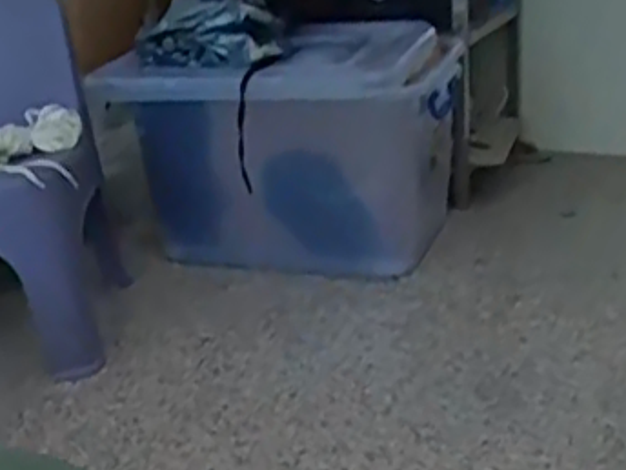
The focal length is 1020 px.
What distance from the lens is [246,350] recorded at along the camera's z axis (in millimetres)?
1612

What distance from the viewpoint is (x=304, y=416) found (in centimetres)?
144.1

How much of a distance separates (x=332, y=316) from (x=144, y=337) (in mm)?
319

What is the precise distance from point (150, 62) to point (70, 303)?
1.597 feet

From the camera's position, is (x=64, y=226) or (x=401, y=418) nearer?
(x=401, y=418)

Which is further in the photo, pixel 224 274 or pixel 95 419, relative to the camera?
pixel 224 274

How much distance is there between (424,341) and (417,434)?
25.0 cm

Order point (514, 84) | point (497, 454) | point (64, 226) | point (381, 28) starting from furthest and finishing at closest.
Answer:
point (514, 84)
point (381, 28)
point (64, 226)
point (497, 454)

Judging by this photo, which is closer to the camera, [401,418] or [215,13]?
[401,418]

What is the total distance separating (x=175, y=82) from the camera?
1792mm

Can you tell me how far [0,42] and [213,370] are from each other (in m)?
0.640

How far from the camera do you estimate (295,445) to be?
53.59 inches

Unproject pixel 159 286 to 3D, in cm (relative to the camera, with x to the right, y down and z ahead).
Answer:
(-27.4, 9.3, 181.8)

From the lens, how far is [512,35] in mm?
2233

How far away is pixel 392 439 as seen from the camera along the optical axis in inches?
53.91

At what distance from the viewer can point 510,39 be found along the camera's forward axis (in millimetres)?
2235

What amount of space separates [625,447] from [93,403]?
75.2cm

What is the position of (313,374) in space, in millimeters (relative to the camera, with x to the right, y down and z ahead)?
(1, 213, 1554)

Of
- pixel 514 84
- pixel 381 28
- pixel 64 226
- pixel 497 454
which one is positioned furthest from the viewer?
pixel 514 84

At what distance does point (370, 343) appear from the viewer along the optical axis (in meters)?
1.629

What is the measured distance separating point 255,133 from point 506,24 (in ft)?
2.490

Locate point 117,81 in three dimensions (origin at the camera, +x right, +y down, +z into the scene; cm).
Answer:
(-35.9, -28.1, 188.4)

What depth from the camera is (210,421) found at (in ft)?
4.726
